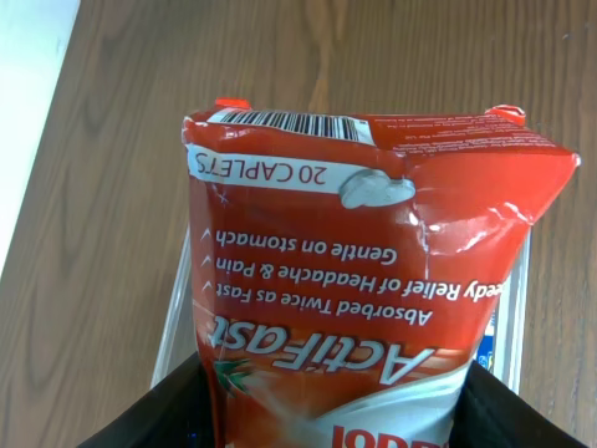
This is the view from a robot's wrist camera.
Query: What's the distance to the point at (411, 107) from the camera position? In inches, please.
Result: approximately 9.9 in
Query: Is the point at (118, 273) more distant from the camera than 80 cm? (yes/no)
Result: no
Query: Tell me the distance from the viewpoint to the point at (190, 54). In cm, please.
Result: approximately 37.1 cm
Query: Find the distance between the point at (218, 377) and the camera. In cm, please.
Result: approximately 7.8 cm
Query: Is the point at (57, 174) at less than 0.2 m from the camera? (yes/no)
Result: no
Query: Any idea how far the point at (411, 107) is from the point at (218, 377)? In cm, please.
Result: approximately 22.0 cm
